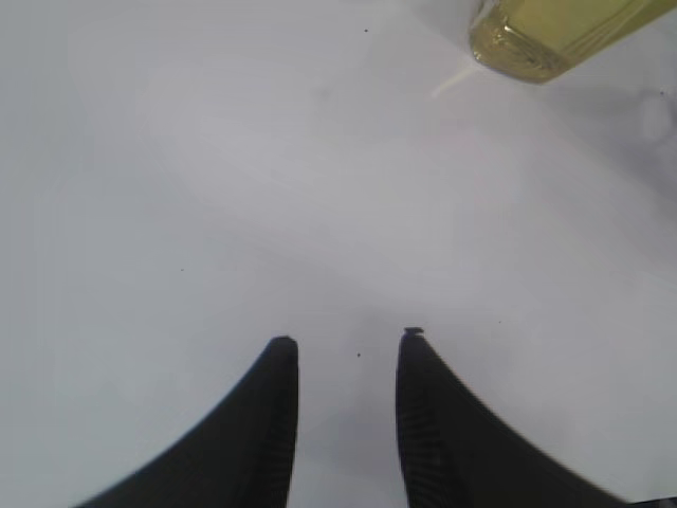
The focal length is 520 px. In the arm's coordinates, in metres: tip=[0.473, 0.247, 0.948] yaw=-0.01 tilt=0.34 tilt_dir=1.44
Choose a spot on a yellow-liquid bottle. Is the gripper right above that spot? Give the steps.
Yellow-liquid bottle: pixel (530, 39)
Spot straight below the gripper: (330, 282)
Gap right in the picture ≈ 0.102 m
Gap up in the picture ≈ 0.130 m
Picture right, in the arm's axes = (cos(yaw), sin(yaw)) = (cos(-0.01), sin(-0.01)) = (1.000, -0.010)
Picture up, in the arm's axes = (-sin(yaw), cos(yaw)) = (0.010, 1.000)
Move = gap right · picture right + gap up · picture up = 0.102 · (1.000, -0.010) + 0.130 · (0.010, 1.000) = (0.103, 0.129) m
Goal = tip + move = (0.473, 0.247) + (0.103, 0.129) = (0.576, 0.376) m
Distance to move = √(0.103² + 0.129²) = 0.165 m
Lined up (within 0.02 m)? 0.165 ≥ 0.02, so no
